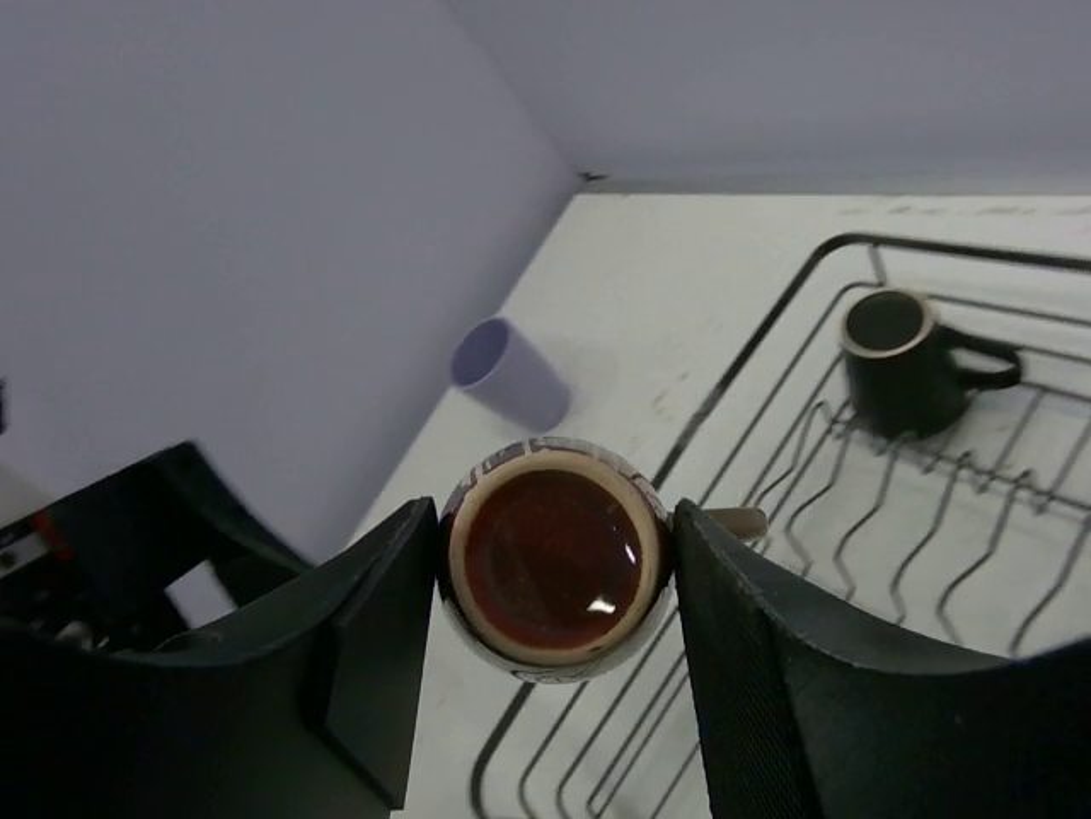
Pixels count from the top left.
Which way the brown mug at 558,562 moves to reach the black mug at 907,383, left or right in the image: right.
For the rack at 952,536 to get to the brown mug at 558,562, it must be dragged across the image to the left.
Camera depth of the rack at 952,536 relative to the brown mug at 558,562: farther.
